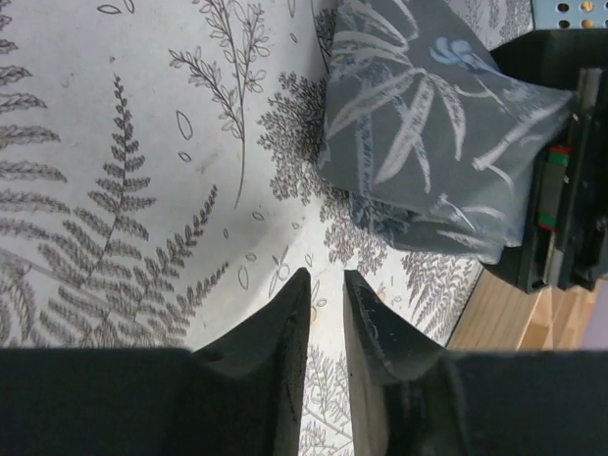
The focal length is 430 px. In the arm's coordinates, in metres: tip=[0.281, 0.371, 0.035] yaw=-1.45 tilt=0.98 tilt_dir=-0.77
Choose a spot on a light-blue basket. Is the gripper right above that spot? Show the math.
Light-blue basket: at (575, 7)
Spot straight below the gripper: (272, 257)
Offset right in the image ≈ 0.266 m
Offset up in the image ≈ 0.116 m
Image right, in the arm's axes = (cos(yaw), sin(yaw)) = (cos(-1.45), sin(-1.45)) = (0.121, -0.993)
Image up, in the arm's axes = (-sin(yaw), cos(yaw)) = (0.993, 0.121)
Move = offset right * image right + offset up * image up = 0.266 * (0.121, -0.993) + 0.116 * (0.993, 0.121) = (0.147, -0.250) m
Target = tip + move = (0.281, 0.371) + (0.147, -0.250) = (0.428, 0.121) m
Length of the move = sqrt(0.147^2 + (-0.250)^2) = 0.290 m
Lined up (within 0.02 m)? 0.290 >= 0.02, so no
